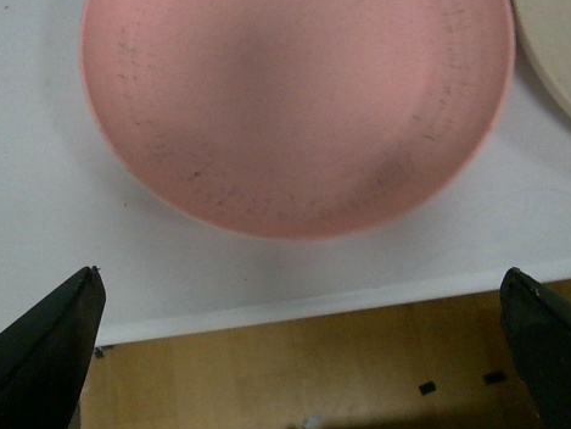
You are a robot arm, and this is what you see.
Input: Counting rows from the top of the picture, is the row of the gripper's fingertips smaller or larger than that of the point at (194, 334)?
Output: smaller
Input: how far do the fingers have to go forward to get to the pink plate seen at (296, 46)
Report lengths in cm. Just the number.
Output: 19.6
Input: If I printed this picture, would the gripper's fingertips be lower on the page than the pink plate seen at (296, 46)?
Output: yes
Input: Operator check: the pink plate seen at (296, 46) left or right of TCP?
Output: right
